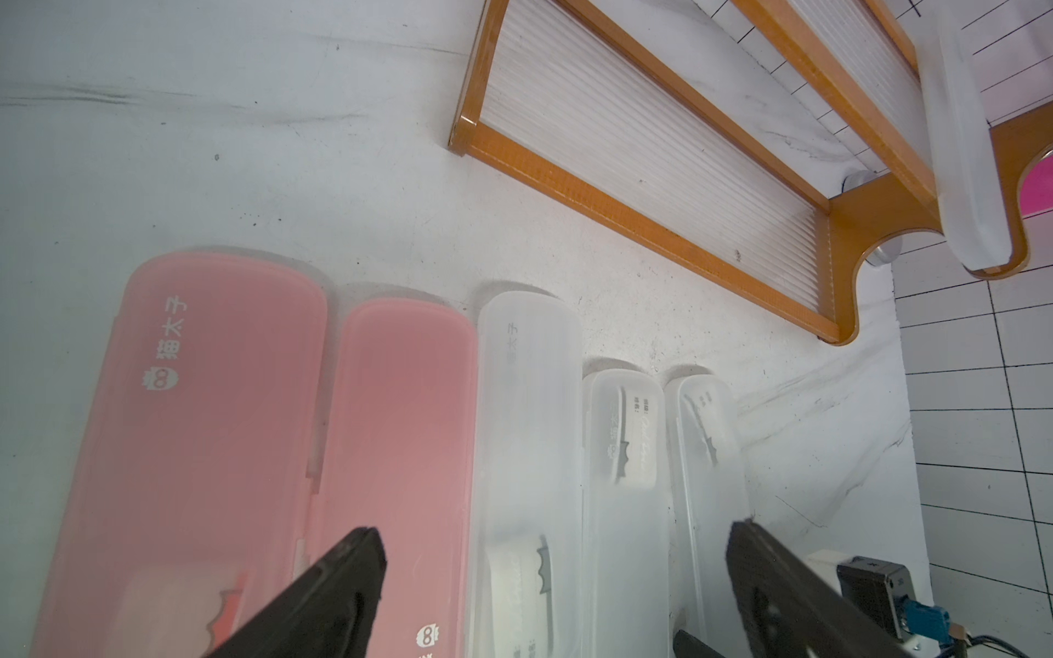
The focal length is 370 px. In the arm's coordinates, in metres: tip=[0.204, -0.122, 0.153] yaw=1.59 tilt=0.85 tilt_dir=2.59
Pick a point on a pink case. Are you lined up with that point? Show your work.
Pink case: pixel (400, 442)
Where the gripper would land, going straight down: (420, 473)
Gap right in the picture ≈ -0.012 m
Gap up in the picture ≈ 0.015 m
Picture right, in the arm's axes = (cos(yaw), sin(yaw)) = (cos(1.59), sin(1.59)) = (-0.019, 1.000)
Picture up, in the arm's axes = (-sin(yaw), cos(yaw)) = (-1.000, -0.019)
Move = gap right · picture right + gap up · picture up = -0.012 · (-0.019, 1.000) + 0.015 · (-1.000, -0.019) = (-0.015, -0.012) m
Target = tip + move = (0.204, -0.122) + (-0.015, -0.012) = (0.189, -0.134) m
Length of the move = √((-0.015)² + (-0.012)²) = 0.019 m
Lined up (within 0.02 m)? 0.019 < 0.02, so yes
